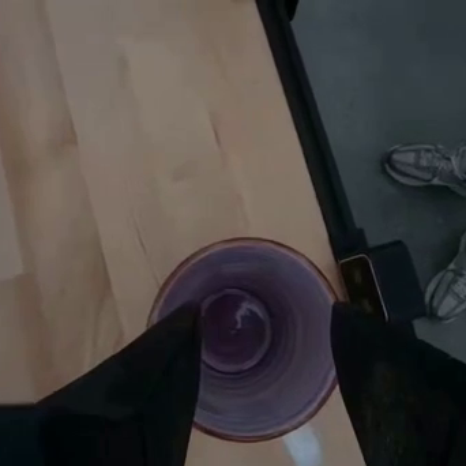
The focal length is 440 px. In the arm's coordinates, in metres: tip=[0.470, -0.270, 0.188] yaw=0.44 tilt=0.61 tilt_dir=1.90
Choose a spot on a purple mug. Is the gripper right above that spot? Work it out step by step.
Purple mug: pixel (244, 334)
Spot straight below the gripper: (228, 349)
Gap right in the image ≈ 0.010 m
Gap up in the image ≈ 0.010 m
Image right, in the arm's axes = (cos(yaw), sin(yaw)) = (cos(0.44), sin(0.44)) = (0.905, 0.426)
Image up, in the arm's axes = (-sin(yaw), cos(yaw)) = (-0.426, 0.905)
Move = gap right × image right + gap up × image up = 0.010 × (0.905, 0.426) + 0.010 × (-0.426, 0.905) = (0.005, 0.013) m
Goal = tip + move = (0.470, -0.270) + (0.005, 0.013) = (0.475, -0.257) m
Length of the move = √(0.005² + 0.013²) = 0.014 m
Lined up (within 0.02 m)? 0.014 < 0.02, so yes
